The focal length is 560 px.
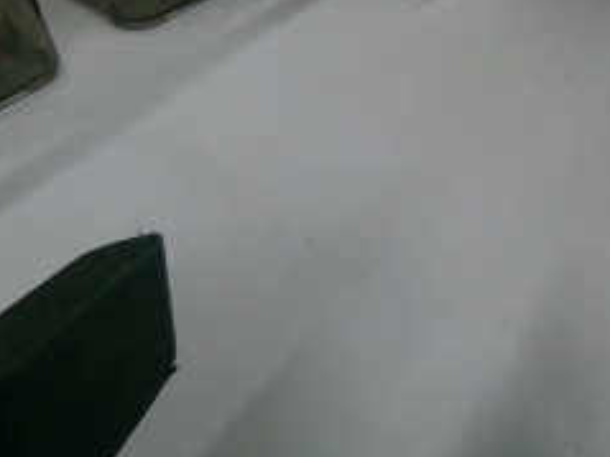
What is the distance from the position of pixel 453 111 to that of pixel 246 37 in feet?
0.256

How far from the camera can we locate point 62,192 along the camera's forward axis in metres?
0.157

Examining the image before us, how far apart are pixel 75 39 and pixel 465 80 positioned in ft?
0.436

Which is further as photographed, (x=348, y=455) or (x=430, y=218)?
(x=430, y=218)

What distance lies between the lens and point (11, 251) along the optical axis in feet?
0.479

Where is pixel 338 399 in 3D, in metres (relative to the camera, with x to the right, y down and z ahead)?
(0.008, 0.038, 0.123)

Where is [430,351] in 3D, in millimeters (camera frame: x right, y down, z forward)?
(30, 29, 130)

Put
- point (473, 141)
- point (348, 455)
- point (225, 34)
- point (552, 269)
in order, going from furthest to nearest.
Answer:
point (225, 34)
point (473, 141)
point (552, 269)
point (348, 455)

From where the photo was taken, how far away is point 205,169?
16.3cm

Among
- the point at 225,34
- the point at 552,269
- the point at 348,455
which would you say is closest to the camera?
the point at 348,455

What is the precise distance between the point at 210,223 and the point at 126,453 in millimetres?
58

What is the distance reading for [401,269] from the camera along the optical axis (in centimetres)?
14.3

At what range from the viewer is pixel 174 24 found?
0.665ft

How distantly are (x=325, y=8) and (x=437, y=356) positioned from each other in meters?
0.144

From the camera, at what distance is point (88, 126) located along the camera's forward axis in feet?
0.564

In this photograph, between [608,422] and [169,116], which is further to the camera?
[169,116]

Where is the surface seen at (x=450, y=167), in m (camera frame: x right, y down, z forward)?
(0.045, -0.019, 0.165)

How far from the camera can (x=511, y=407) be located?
0.399ft

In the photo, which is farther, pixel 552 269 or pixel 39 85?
pixel 39 85

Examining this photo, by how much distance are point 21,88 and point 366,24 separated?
11.6cm

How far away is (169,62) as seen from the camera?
191mm

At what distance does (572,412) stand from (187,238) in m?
0.103

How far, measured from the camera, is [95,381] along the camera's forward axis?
7.3 cm
